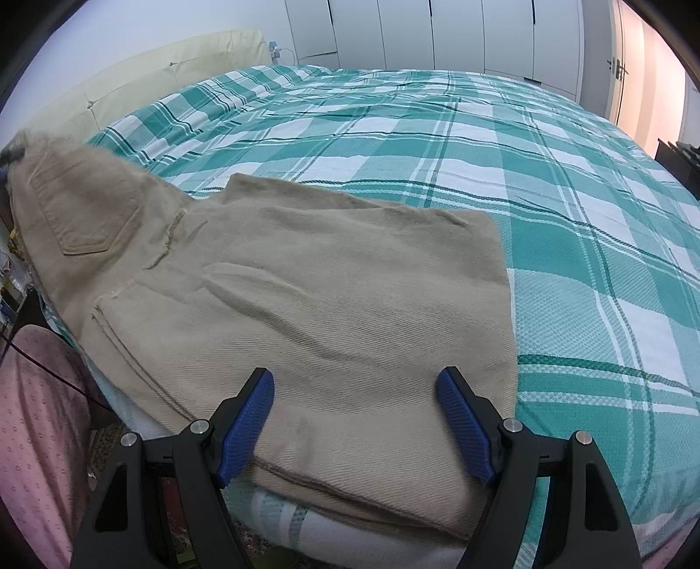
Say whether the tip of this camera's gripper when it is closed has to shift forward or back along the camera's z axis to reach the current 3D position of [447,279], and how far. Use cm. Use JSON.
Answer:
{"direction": "forward", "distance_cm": 2.5}

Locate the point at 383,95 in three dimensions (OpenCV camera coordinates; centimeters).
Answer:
(8.2, -57.9, 59.5)

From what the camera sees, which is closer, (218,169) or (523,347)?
(523,347)

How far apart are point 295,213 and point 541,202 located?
246mm

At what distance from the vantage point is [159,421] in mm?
114

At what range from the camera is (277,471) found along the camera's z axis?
0.092 m

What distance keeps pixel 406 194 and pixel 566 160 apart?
12.18 inches

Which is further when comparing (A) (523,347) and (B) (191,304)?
(B) (191,304)

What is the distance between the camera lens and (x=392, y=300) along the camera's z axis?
0.472ft

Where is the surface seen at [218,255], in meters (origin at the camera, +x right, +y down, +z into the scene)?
(-0.109, -0.036, 0.194)

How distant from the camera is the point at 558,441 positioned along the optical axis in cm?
6.1

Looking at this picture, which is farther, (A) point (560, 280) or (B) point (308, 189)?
(B) point (308, 189)

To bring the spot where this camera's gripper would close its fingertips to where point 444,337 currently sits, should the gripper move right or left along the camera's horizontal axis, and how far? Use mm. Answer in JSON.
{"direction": "right", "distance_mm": 43}

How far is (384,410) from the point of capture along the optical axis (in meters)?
0.111

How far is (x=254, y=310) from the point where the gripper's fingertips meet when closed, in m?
0.069

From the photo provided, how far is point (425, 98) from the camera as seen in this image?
0.525 metres

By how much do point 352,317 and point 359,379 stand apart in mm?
33

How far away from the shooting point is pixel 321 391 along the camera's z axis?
0.120 m

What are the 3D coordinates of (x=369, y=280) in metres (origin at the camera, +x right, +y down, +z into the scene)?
(0.009, -0.012, 0.156)

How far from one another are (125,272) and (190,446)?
0.827ft

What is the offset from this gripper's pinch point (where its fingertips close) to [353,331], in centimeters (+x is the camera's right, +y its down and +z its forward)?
(-0.2, -2.1, 0.5)

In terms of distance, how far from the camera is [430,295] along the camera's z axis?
145 mm

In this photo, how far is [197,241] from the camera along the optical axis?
21.4cm

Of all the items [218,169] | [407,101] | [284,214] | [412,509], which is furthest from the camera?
[407,101]

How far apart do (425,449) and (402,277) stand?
0.317 ft

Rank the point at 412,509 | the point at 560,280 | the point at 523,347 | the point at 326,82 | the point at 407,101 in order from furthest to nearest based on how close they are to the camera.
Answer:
1. the point at 326,82
2. the point at 407,101
3. the point at 560,280
4. the point at 523,347
5. the point at 412,509

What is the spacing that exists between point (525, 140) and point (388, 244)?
0.388 m
